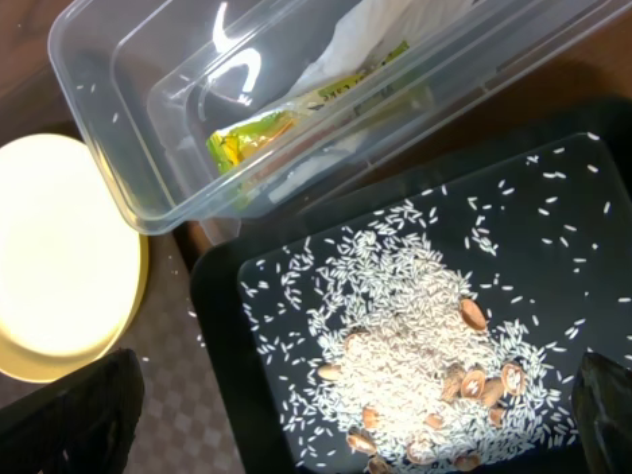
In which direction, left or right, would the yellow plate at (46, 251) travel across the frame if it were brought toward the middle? right
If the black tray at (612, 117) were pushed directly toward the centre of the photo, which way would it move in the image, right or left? left
